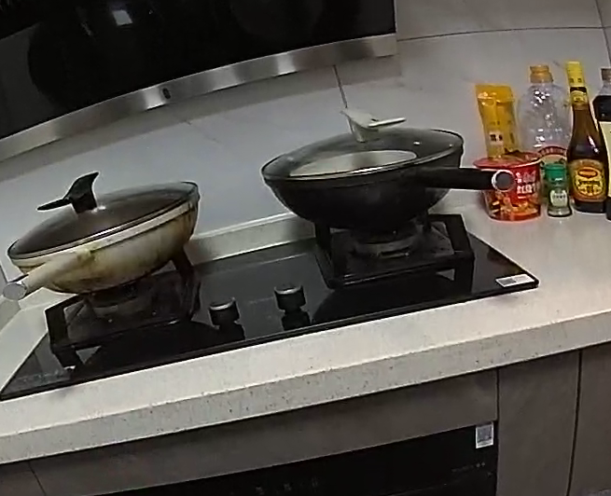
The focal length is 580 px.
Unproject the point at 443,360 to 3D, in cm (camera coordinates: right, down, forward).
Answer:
(15.8, 11.7, 63.5)

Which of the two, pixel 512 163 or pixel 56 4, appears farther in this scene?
pixel 512 163

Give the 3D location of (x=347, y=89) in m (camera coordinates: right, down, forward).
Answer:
(0.097, -0.319, 1.142)

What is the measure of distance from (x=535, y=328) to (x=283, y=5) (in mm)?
679

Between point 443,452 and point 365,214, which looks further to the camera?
point 365,214

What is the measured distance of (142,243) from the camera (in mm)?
801

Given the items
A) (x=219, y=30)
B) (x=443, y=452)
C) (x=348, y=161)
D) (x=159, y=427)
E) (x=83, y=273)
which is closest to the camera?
(x=159, y=427)

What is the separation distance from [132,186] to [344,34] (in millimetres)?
521

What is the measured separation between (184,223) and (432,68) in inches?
25.07

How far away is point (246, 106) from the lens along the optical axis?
3.713 feet

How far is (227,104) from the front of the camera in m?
1.126

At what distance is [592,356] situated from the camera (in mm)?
666

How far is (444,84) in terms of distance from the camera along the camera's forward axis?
115.8 cm

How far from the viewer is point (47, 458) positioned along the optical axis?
625 mm

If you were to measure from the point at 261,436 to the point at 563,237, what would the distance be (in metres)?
0.620

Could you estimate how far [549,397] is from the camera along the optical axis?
2.218 feet

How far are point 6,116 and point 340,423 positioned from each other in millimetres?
833

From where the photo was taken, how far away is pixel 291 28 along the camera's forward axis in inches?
39.89

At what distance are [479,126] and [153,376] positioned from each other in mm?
865

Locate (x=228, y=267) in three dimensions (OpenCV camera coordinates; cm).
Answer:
(-14.2, 3.6, 106.6)

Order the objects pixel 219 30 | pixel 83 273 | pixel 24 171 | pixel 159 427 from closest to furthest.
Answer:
pixel 159 427
pixel 83 273
pixel 219 30
pixel 24 171

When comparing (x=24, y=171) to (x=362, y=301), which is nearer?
(x=362, y=301)

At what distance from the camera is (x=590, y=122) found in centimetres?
98.8
